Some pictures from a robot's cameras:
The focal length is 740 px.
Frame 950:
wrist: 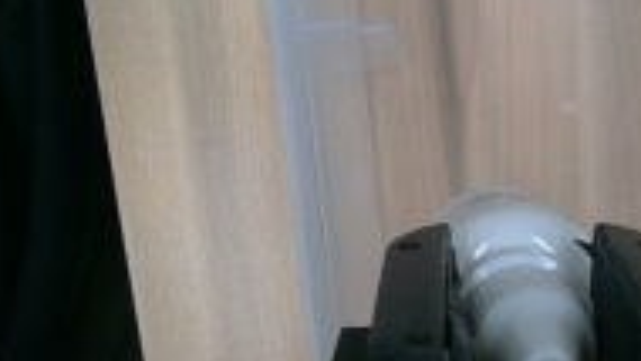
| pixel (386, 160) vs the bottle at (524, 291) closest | bottle at (524, 291) |
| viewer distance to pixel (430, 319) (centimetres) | 7.8 |
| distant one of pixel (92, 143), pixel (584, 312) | pixel (92, 143) |
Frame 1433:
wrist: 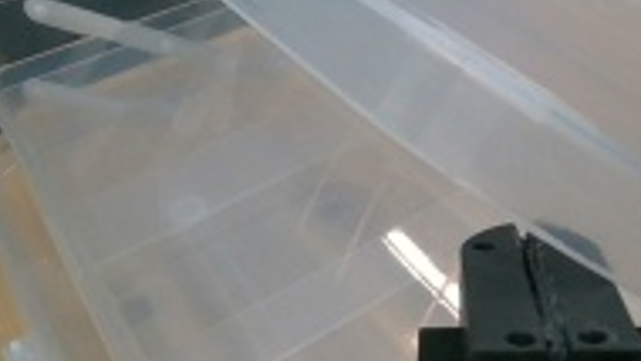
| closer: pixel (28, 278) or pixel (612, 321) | pixel (612, 321) |
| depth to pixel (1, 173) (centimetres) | 36.9 |
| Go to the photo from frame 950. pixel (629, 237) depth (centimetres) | 9.0 |
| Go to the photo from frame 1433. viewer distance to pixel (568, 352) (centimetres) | 7.4 |
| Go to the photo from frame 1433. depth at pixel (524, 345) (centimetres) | 7.8 |
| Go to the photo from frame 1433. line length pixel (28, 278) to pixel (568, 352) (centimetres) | 27.3 |
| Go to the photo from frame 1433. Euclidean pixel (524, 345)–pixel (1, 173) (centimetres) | 33.5 |
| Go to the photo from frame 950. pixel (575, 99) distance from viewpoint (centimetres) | 24.0 |
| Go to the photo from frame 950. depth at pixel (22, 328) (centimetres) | 30.1 |
